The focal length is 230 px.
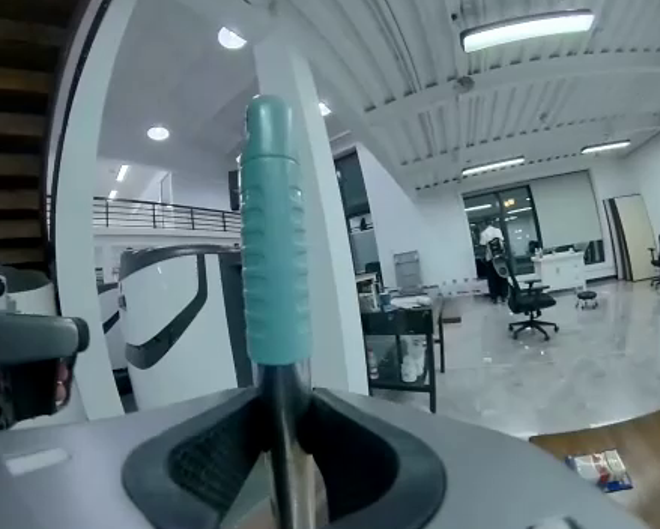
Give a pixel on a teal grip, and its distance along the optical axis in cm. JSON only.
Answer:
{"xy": [278, 233], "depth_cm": 8.3}

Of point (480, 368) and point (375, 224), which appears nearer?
point (480, 368)

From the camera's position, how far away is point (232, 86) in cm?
403.8

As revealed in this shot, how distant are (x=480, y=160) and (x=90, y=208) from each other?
5.324m

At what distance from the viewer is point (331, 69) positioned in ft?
5.419

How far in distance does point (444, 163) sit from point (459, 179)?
5.591 ft

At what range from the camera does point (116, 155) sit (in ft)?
13.861

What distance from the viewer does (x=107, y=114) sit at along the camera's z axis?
3.058 m

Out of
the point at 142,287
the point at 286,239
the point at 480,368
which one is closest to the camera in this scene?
the point at 286,239

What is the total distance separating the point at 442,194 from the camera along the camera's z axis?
17.700 feet

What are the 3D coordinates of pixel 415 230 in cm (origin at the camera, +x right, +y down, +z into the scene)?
(219.9, -86.5, 576.2)

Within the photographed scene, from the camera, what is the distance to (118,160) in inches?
170.66

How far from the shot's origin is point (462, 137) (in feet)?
10.258

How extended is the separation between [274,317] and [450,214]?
618.9 centimetres

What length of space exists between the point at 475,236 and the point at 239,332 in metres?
5.743

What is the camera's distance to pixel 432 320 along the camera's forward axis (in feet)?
4.139

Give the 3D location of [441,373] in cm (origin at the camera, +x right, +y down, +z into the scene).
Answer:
(114.8, 106.9, 208.7)

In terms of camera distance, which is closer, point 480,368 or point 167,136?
point 480,368
